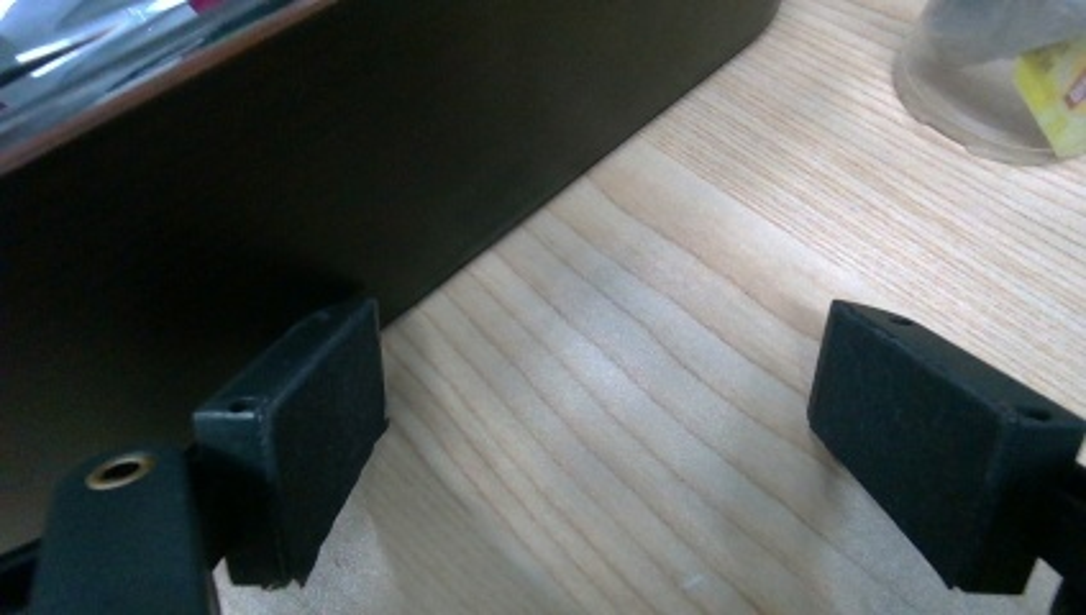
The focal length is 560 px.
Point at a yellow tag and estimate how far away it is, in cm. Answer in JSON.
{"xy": [1051, 70], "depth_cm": 11.8}
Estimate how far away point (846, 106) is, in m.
0.138
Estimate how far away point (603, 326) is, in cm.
11.1
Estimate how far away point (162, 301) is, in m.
0.066
